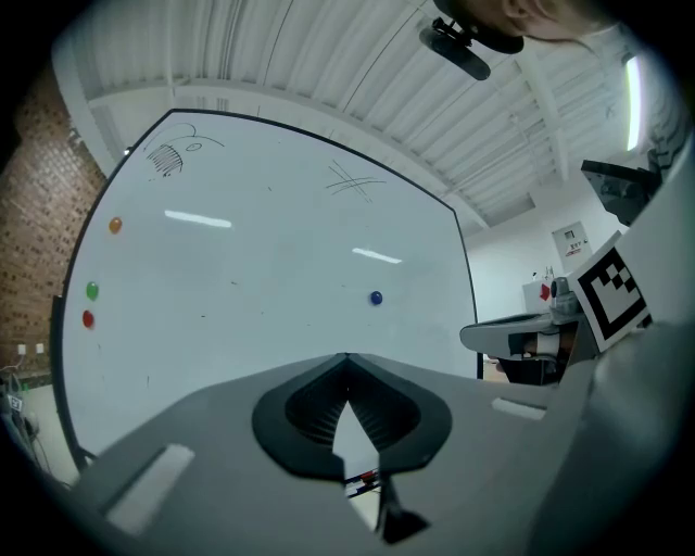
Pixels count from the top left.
Prompt: Which has the lower depth value, the blue magnet at (376, 298) or the surface at (286, 339)?
Response: The surface at (286, 339), it seems.

Prompt: For the surface at (337, 279) and the surface at (426, 310), whose distance to the camera is larger?
Response: I'd go with the surface at (426, 310).

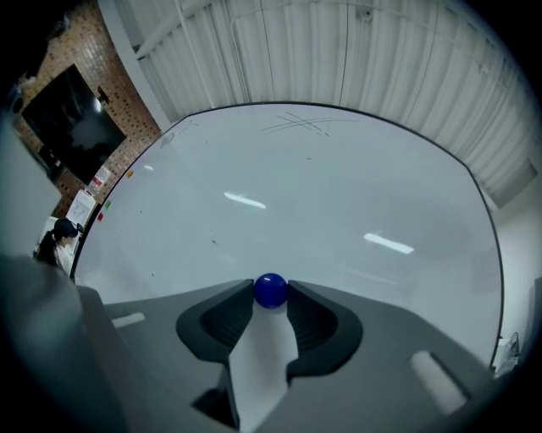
Prompt: Which has the lower depth value, the surface at (253, 226) or the small blue ball magnet at (271, 290)?
Response: The small blue ball magnet at (271, 290), it seems.

Prompt: For the surface at (331, 248) and the surface at (288, 129), whose distance to the camera is larger?
Response: I'd go with the surface at (288, 129).

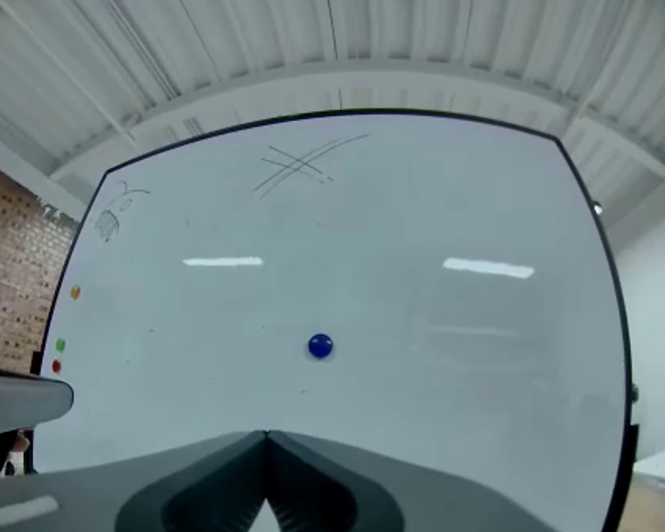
Prompt: Which has the lower depth value, the surface at (181, 394) or the surface at (179, 284)?
Response: The surface at (181, 394), it seems.

Prompt: For the surface at (465, 346) and the surface at (206, 200), whose distance to the camera is larger?
Response: I'd go with the surface at (206, 200).

